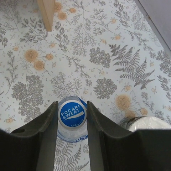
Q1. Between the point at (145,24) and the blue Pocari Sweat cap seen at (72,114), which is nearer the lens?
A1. the blue Pocari Sweat cap seen at (72,114)

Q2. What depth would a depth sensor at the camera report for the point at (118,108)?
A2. about 14.6 inches

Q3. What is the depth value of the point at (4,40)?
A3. about 15.9 inches

